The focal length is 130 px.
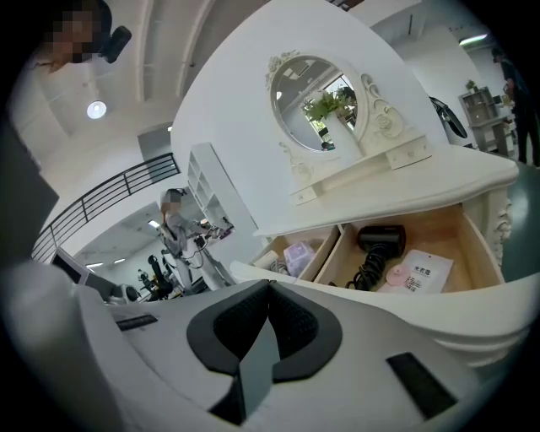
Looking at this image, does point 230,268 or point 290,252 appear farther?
point 230,268

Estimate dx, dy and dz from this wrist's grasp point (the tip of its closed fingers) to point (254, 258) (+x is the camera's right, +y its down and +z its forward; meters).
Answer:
(-0.060, 0.131, 0.419)

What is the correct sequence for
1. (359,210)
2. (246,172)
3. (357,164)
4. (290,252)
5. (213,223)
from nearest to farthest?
(359,210) → (290,252) → (357,164) → (246,172) → (213,223)

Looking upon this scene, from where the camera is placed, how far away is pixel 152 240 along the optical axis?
3382mm

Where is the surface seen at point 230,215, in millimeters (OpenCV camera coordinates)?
(-434, 0, 1370)

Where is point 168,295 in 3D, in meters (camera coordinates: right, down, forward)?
(-2.087, 1.647, 1.938)

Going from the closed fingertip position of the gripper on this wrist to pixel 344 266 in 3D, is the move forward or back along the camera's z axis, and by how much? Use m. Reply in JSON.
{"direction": "forward", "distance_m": 0.185}

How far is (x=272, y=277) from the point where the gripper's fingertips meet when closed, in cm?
20.6

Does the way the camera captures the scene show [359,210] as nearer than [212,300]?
No

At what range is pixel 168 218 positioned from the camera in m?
1.206

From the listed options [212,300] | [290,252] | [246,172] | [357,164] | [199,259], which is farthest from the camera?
[199,259]

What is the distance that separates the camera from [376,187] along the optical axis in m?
0.326

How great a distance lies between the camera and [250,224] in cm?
147.8

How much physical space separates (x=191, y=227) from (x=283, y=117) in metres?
1.408

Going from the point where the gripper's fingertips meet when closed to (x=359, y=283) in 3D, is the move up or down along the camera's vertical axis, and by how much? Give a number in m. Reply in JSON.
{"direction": "down", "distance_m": 0.083}

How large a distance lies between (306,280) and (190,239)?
1416 mm

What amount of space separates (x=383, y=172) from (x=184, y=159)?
3331mm

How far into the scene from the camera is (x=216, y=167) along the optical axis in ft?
4.516

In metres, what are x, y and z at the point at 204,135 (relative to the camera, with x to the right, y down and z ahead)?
(-0.846, -1.037, 1.382)

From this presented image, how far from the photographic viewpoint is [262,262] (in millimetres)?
478

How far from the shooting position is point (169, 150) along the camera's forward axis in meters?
3.172

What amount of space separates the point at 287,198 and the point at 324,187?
33.1cm

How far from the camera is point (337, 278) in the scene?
268 mm

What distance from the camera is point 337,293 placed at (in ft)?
0.517

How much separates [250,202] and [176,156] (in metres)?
3.187

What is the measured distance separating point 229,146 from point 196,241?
3.558 feet

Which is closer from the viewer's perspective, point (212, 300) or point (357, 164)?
point (212, 300)
